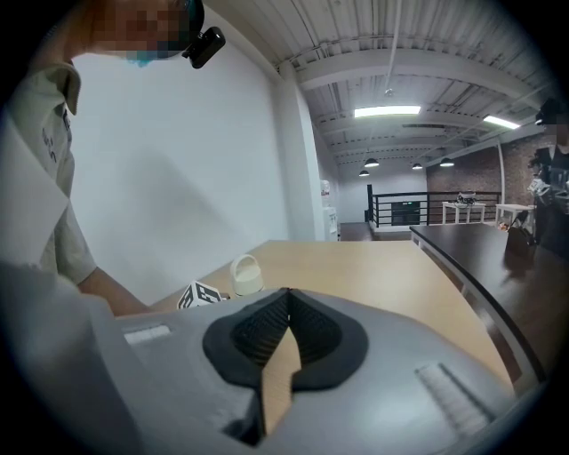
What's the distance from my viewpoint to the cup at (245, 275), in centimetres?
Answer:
23.8 cm
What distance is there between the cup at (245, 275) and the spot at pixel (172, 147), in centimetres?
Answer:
63.9 cm
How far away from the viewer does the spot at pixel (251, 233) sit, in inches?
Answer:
36.0 in
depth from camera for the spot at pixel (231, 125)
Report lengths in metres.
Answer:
0.733 m
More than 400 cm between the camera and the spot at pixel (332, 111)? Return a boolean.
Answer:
False
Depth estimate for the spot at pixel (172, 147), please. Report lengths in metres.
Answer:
0.441 m
